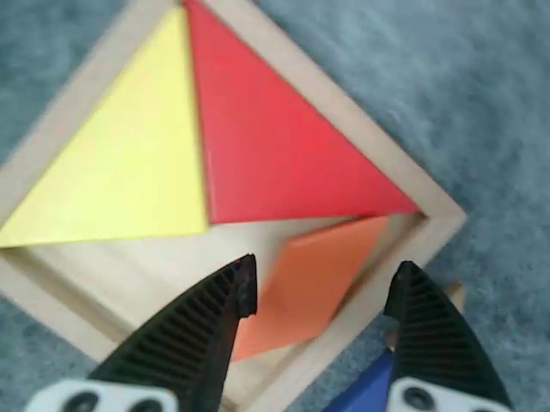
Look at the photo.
**The orange parallelogram — how wide is it in reality? Tell me briefly.**
Side to side, the width of the orange parallelogram is about 2.8 cm.

**Length of the orange parallelogram (longest side)? Tell me briefly.**
A ruler laid along the orange parallelogram would read about 5.8 cm.

**Estimate how far from the lens the orange parallelogram is. Tell me briefly.**
The camera sees the orange parallelogram at a depth of 13.1 cm.

